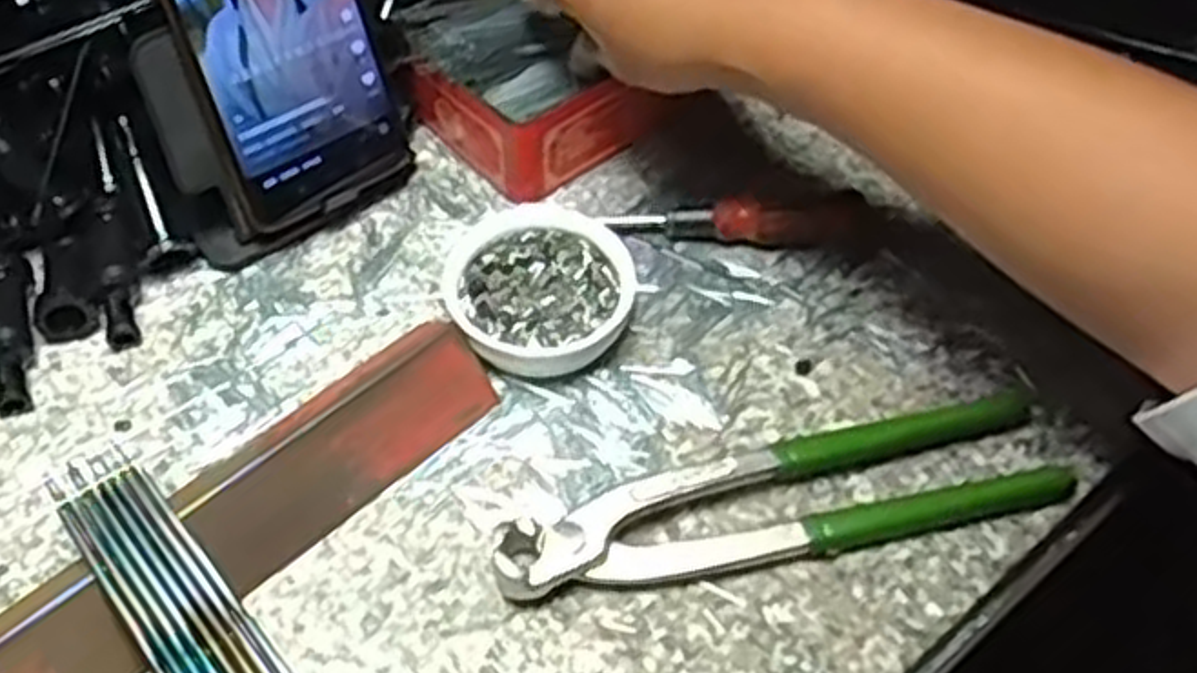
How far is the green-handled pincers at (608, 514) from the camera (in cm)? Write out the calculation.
Edges: (501, 591), (1068, 467)
Physical size ≈ 19.9 cm
Size in the image = √((1068 - 501)² + (591 - 467)²) = 580 px
Focal length ≈ 1180 px
Depth = focal length × physical size / size in the image = 1180 × 19.9 / 580 = 40.5 cm
